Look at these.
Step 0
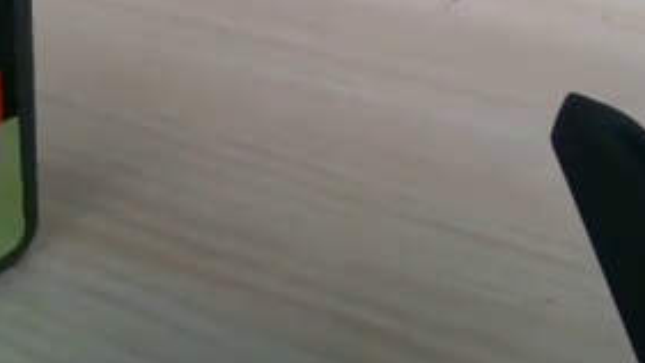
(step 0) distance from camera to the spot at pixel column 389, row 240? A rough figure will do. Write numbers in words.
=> Twenty centimetres.
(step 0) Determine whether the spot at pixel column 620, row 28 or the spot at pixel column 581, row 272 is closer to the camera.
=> The spot at pixel column 581, row 272.
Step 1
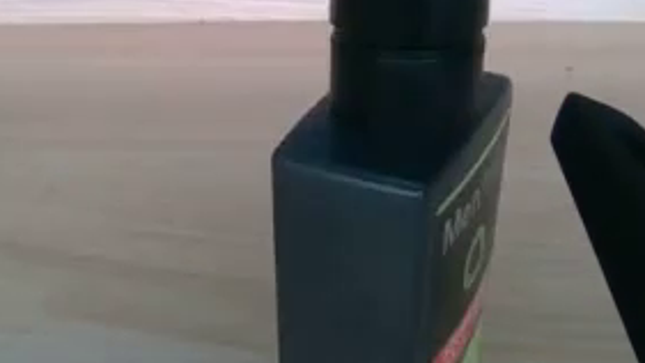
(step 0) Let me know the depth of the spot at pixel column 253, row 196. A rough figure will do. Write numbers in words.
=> Twenty-one centimetres.
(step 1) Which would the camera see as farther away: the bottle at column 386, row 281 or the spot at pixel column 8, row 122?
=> The spot at pixel column 8, row 122.
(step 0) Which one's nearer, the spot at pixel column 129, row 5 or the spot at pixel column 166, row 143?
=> The spot at pixel column 166, row 143.
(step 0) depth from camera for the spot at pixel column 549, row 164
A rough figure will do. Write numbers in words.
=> Twenty-five centimetres.
